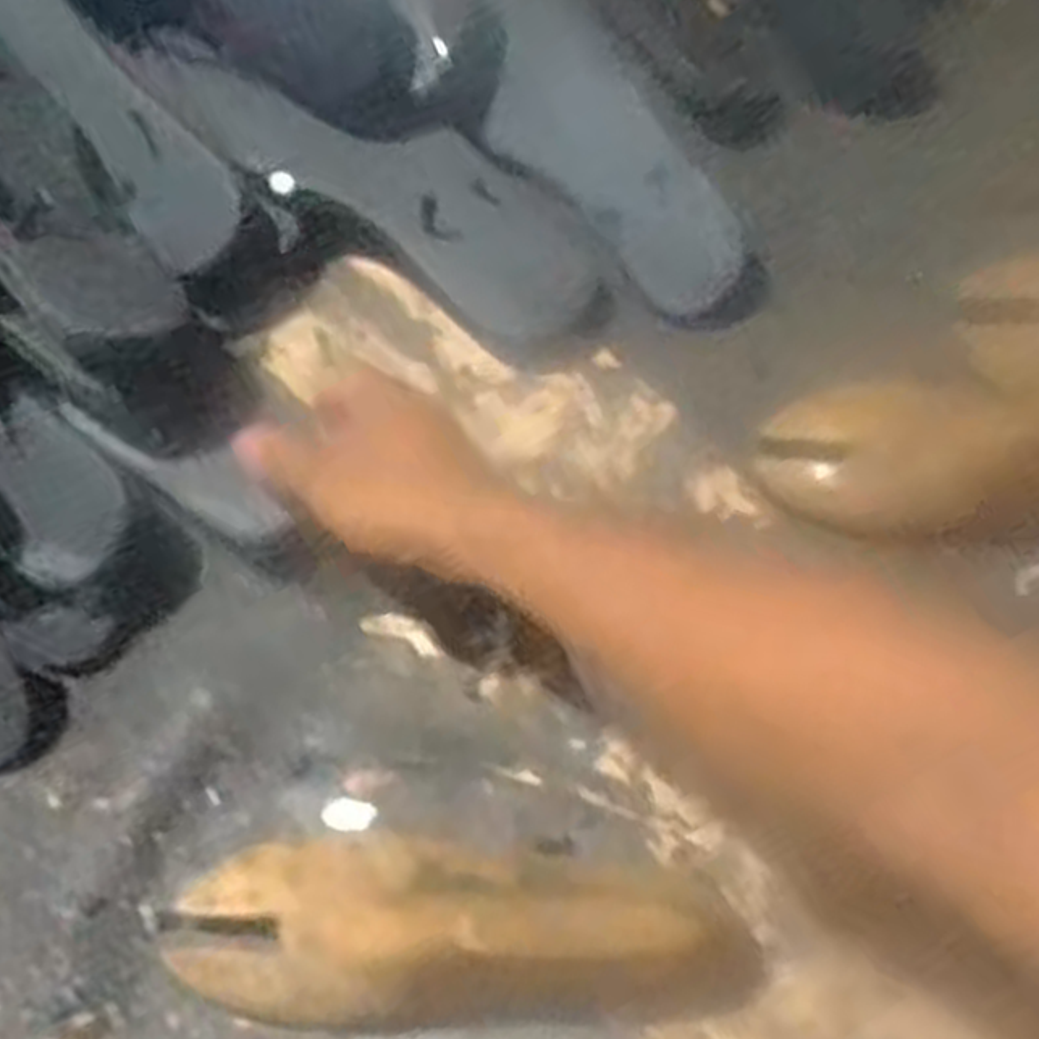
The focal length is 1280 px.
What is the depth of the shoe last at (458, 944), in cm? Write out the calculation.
Endpoints: (158, 932), (752, 932)
Physical size ≈ 25.1 cm
Size in pixels = 752 − 158 = 594 px
Distance from the camera = focal length × physical size ÷ size in pixels = 1280 × 25.1 ÷ 594 = 54.1 cm
